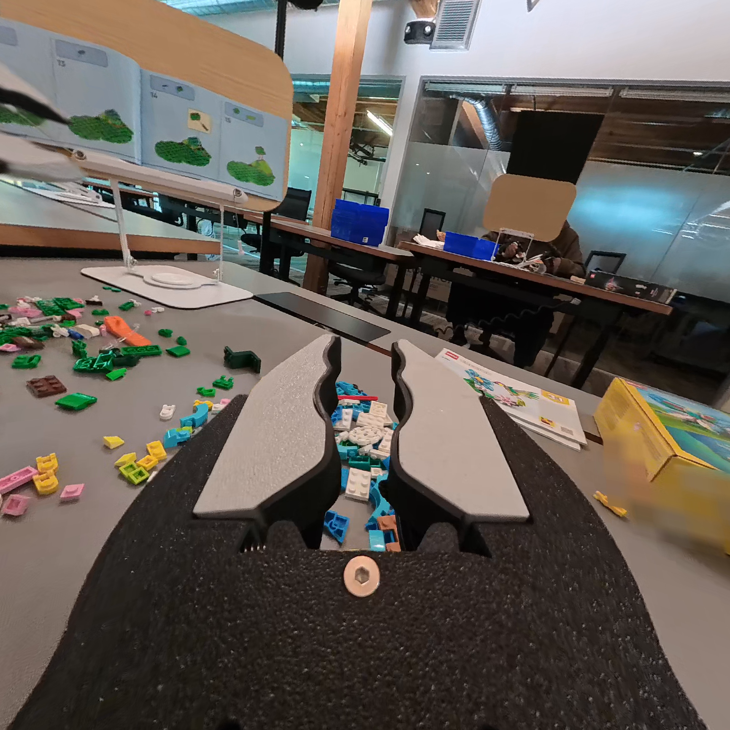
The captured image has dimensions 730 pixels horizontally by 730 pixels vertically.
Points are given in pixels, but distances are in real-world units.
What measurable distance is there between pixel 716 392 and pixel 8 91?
449.9cm

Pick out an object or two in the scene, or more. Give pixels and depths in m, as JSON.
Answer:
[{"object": "yellow set box", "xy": [663, 430], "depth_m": 0.266}]

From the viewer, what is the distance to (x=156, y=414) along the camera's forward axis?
0.779 ft

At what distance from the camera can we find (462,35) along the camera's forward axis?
2992mm

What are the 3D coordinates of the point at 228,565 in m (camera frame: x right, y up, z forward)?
(-0.022, -0.033, 0.050)

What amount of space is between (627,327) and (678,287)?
49.9 centimetres

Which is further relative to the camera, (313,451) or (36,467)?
(36,467)

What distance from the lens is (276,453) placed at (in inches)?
2.93

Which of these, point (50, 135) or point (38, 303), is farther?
point (50, 135)

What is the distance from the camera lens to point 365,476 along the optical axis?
0.220 m

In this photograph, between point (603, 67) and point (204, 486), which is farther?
point (603, 67)

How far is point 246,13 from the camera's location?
153.98 inches

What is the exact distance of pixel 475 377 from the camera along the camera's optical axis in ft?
1.420

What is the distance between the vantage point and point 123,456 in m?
0.192

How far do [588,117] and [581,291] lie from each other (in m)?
0.631

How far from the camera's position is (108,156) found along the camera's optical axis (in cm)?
40.8

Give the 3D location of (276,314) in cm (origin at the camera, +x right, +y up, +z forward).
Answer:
(-14.7, 8.4, 50.9)

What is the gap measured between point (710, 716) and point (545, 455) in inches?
7.46
